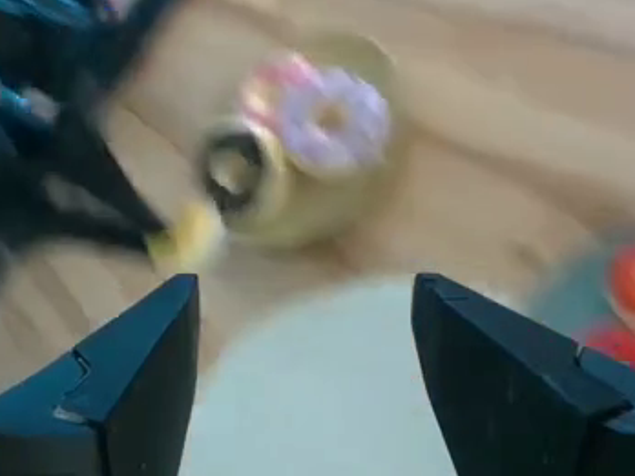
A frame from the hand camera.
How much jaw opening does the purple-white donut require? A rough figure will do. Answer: 8 cm
